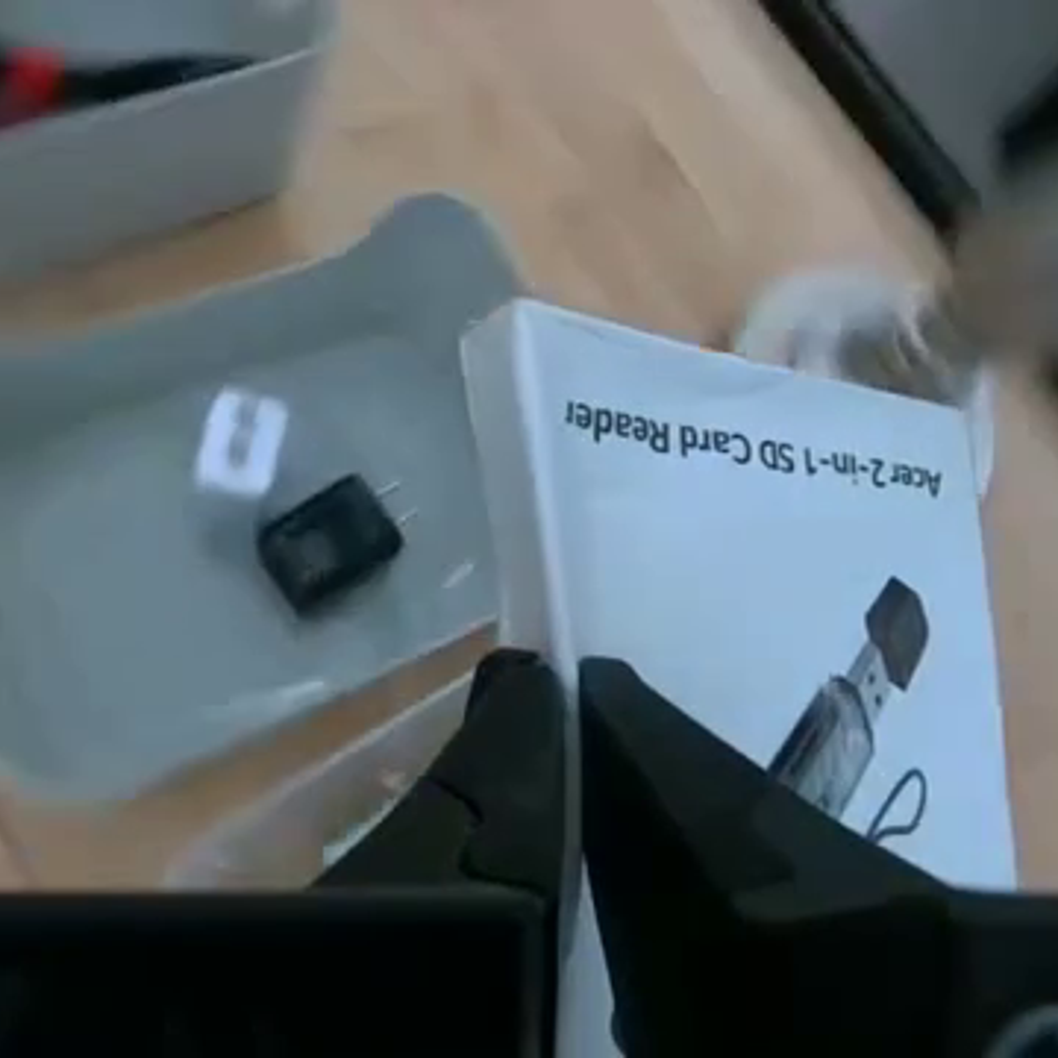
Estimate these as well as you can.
**If the white packet @ <745, 592> slid steadily rightward across the picture while the small black cube @ <324, 545> stayed put, would their side-to-side gap shrink at first?**
No

**If objects are stored in an array ordered by image column, with index 0 at the left, which gets index 0: the small black cube @ <324, 545> or the white packet @ <745, 592>?**
The small black cube

